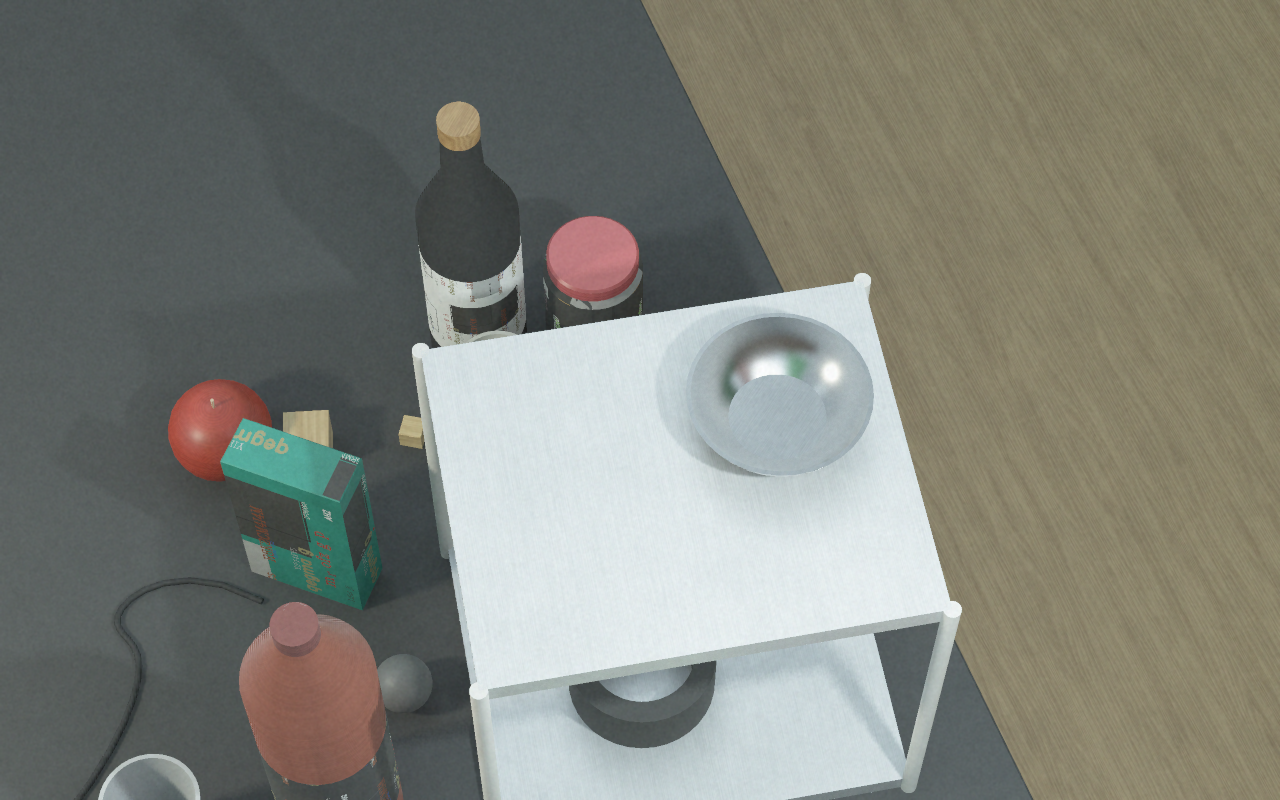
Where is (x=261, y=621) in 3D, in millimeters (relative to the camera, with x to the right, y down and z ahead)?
(-283, 165, 1945)

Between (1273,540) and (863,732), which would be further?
(1273,540)

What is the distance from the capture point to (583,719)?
1.885 meters

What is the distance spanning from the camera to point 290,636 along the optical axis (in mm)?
1598

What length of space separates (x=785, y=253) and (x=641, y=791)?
1.096 m

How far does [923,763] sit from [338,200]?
2.192 feet

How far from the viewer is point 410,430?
6.581 ft

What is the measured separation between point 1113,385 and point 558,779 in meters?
1.103

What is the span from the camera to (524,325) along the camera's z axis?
2.026 metres

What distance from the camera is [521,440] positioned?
1682mm

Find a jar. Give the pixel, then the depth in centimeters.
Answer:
(592, 273), 197.3 centimeters

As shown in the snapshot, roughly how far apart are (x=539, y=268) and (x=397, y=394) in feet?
0.526

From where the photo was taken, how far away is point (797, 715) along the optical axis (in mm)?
1891

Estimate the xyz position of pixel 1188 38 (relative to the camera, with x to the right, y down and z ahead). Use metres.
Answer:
(0.632, -0.416, 3.001)

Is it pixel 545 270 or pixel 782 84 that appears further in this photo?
pixel 782 84

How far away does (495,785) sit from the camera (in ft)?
5.642

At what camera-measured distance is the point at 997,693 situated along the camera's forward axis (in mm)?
2594

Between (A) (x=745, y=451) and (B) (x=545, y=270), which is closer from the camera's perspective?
(A) (x=745, y=451)

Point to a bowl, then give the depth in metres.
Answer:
(779, 394), 1.695 metres
